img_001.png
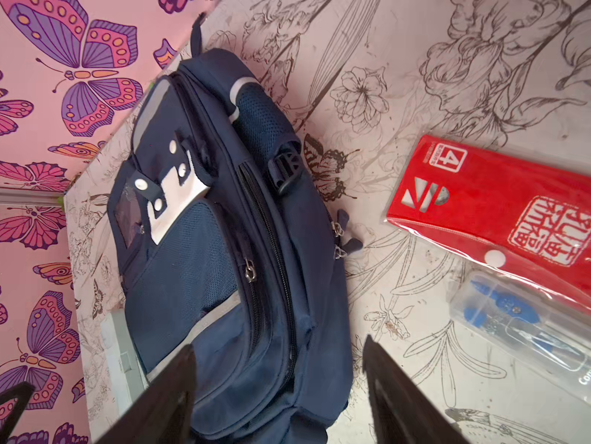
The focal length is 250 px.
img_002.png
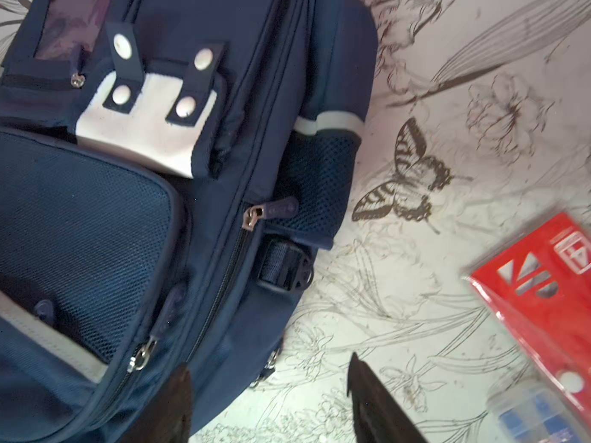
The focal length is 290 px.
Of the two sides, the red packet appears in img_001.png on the right.
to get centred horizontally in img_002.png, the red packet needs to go left.
